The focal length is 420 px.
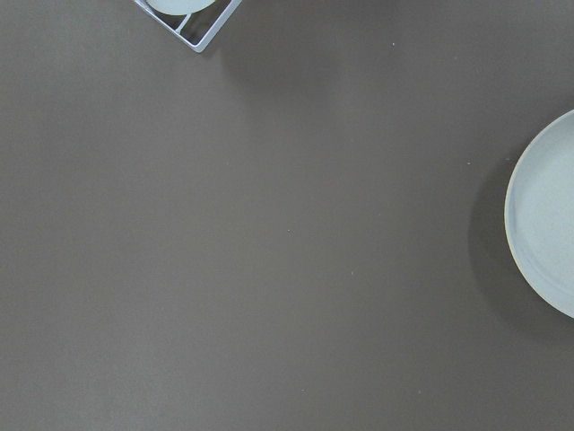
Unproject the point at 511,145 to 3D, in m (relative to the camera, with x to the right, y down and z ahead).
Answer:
(0.211, -0.068, 0.391)

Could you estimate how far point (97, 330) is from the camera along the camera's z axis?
41.6 centimetres

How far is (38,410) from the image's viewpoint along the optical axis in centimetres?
42.0

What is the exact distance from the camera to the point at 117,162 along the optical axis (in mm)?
413

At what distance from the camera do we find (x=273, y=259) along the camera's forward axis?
0.405 meters

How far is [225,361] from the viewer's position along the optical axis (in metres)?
0.408

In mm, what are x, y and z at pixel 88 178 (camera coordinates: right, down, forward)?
(-198, -40, 415)

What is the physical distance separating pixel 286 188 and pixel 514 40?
0.254m

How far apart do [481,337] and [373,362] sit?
104 millimetres

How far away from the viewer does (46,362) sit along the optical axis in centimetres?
41.9

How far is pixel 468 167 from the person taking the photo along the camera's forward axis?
39.4 centimetres

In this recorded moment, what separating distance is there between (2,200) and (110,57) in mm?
182

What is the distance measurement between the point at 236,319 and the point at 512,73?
1.153 feet

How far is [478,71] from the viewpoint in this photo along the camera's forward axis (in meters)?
0.392

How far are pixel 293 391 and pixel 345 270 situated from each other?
0.127 m

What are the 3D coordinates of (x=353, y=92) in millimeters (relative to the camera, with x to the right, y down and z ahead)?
(63, -119, 399)

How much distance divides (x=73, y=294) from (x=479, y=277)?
0.397 m

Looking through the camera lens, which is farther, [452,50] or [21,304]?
[21,304]

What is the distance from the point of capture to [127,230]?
41.3cm

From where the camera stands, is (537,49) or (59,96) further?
(59,96)
